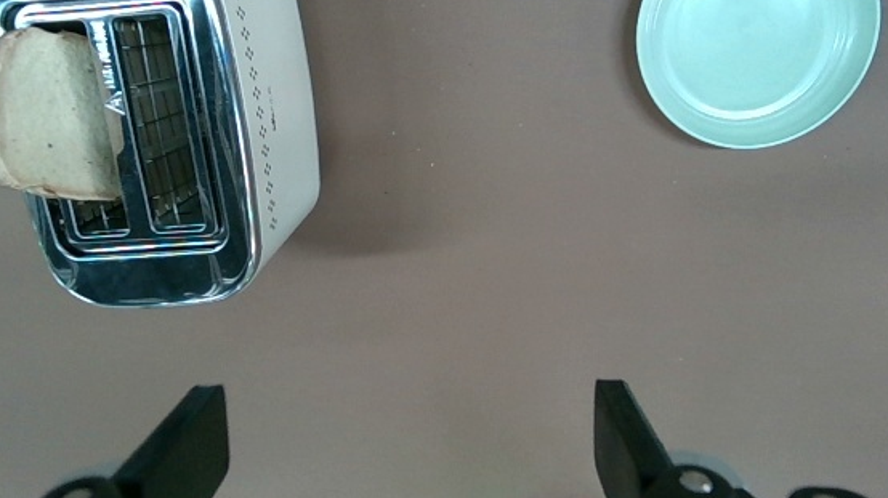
Q: Would you disagree or agree that, from the camera's view, the toaster is not on the gripper's right?
A. agree
B. disagree
A: A
Q: With respect to the toaster, does a leftward slide of the gripper in the camera image move it toward it or away from it?
A. away from it
B. toward it
A: B
